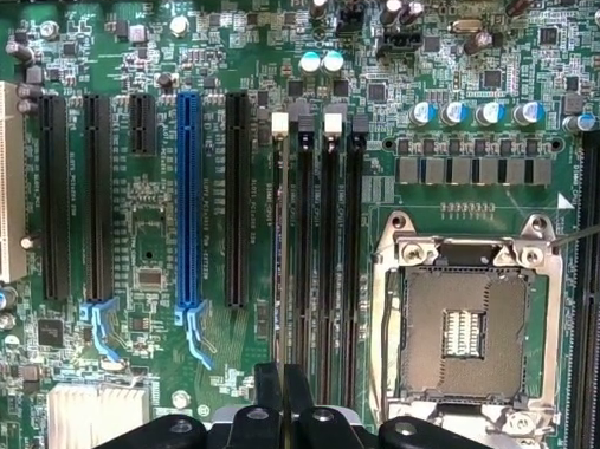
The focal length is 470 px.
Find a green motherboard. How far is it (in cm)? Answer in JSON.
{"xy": [148, 234], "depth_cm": 20.8}
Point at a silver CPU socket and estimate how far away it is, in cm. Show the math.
Location: (463, 327)
Opposite edges: (369, 338), (560, 342)
Apparent size = √((560 − 369)² + (342 − 338)²) = 191 px
Actual size ≈ 7.8 cm
Depth = focal length × actual size ÷ apparent size = 470 × 7.8 ÷ 191 = 19.2 cm
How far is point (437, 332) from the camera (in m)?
0.197
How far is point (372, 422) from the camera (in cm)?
20.2
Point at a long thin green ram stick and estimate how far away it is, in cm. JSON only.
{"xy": [281, 256], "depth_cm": 20.0}
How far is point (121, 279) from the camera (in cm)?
21.1
